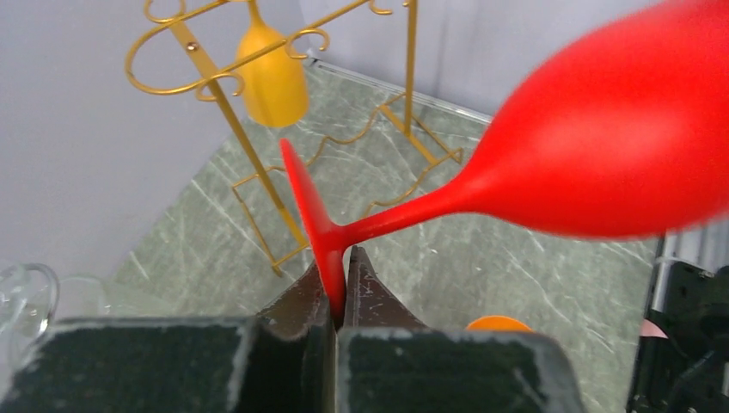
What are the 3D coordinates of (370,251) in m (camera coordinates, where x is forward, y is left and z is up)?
(0.555, -0.011, -0.064)

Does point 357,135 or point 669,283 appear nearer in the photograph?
point 669,283

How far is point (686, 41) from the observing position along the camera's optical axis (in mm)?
94

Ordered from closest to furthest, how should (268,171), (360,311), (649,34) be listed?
(360,311) → (649,34) → (268,171)

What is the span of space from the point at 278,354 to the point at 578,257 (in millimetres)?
580

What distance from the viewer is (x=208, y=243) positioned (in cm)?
58.1

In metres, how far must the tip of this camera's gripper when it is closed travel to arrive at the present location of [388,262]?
0.40

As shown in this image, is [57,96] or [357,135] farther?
[357,135]

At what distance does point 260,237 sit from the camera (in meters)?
0.58

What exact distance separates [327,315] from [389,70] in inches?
28.61

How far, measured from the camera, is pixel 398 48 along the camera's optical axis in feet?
2.25

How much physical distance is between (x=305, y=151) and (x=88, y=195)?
0.32 metres

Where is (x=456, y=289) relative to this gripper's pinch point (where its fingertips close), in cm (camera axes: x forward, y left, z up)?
(36.8, -13.5, -9.5)

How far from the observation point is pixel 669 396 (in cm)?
42.8

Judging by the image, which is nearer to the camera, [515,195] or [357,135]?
[515,195]

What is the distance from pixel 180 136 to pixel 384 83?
39.0 centimetres

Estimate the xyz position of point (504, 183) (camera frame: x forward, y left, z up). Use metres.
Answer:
(0.118, -0.045, 0.008)

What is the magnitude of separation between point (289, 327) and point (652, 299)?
1.912ft

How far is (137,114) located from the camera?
0.51 m

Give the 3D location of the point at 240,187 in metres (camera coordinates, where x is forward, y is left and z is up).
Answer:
(0.629, 0.209, 0.037)

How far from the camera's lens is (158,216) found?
2.008ft

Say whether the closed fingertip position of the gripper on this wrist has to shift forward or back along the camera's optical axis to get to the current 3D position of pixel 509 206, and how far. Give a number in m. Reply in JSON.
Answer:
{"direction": "back", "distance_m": 0.029}

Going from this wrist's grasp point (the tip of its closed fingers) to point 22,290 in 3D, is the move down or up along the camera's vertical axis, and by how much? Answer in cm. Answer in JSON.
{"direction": "down", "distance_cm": 2.7}

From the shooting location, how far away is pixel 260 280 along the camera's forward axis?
547 millimetres

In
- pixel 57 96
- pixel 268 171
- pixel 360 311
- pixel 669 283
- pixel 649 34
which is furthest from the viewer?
pixel 268 171

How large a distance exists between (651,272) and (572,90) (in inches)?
21.16

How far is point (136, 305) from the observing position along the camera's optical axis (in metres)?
0.54
